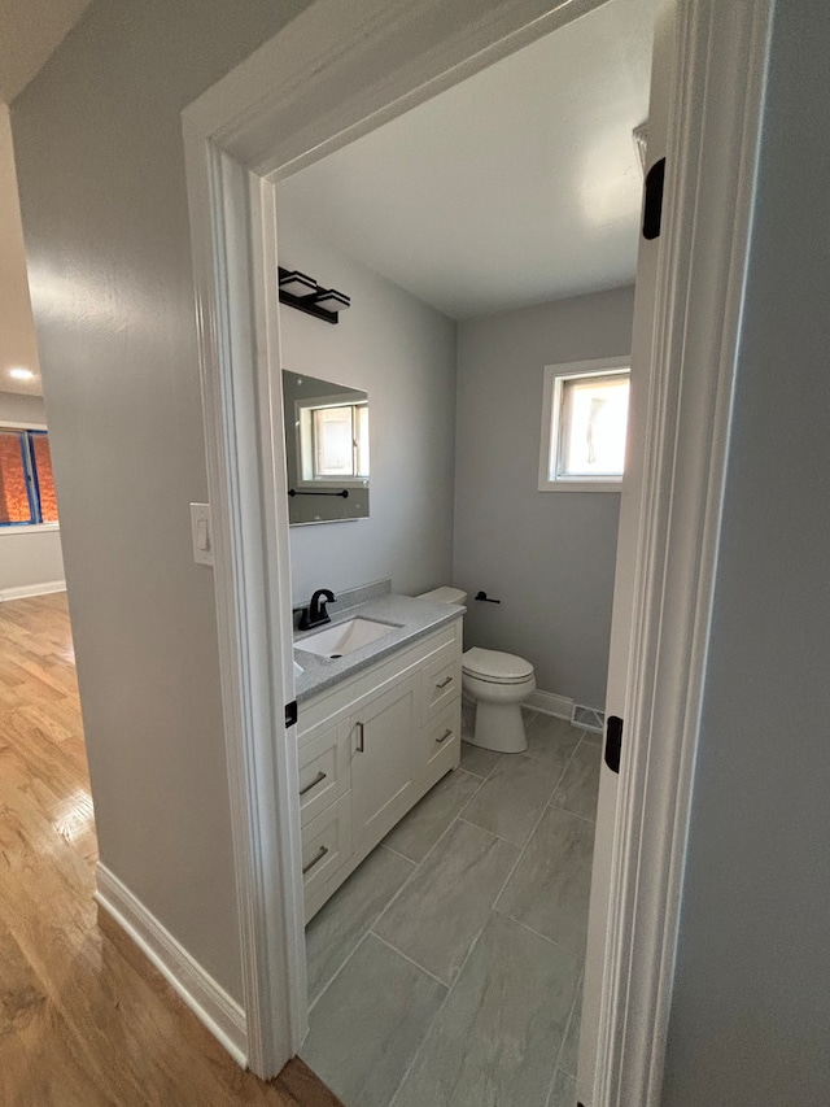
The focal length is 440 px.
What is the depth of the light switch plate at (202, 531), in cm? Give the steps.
Opposite edges: (199, 503), (203, 565)
Physical size ~ 13.0 cm
Size in the image = sqrt((203 - 199)**2 + (565 - 503)**2) = 62 px
Depth = focal length * physical size / size in the image = 440 * 13.0 / 62 = 92.3 cm
